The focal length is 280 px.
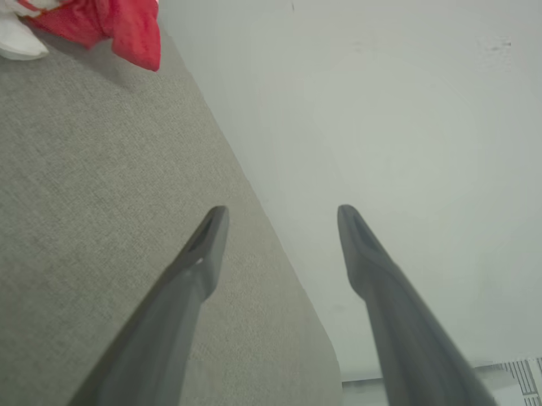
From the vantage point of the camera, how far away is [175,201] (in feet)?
0.864

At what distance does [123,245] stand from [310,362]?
40.4 cm

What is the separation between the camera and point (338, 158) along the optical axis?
0.634 metres

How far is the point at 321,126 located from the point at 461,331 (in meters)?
0.920

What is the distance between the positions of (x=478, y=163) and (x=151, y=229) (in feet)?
2.295

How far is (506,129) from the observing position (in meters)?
0.550

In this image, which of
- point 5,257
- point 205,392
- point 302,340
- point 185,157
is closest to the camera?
point 5,257

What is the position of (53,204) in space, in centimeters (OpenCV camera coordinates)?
(-12.6, 0.1, 16.5)

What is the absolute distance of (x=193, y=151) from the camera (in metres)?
0.321

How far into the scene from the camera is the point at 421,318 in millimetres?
60

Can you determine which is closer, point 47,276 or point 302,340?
point 47,276

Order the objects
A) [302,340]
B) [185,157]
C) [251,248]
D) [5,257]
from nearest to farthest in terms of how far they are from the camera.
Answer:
1. [5,257]
2. [185,157]
3. [251,248]
4. [302,340]

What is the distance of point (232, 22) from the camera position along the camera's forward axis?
1.678 ft

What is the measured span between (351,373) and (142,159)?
128.6 cm

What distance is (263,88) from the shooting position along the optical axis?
1.870 feet

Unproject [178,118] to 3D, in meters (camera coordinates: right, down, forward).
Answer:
(-0.104, -0.096, 0.314)

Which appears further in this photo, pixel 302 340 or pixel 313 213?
pixel 313 213

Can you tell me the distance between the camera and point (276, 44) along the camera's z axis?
52.3cm

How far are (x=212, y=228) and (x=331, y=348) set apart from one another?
2.183 ft

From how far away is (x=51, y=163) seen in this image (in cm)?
16.9

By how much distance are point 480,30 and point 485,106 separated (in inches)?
5.99

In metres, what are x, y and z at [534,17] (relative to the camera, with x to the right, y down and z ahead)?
(0.487, -0.345, 0.436)
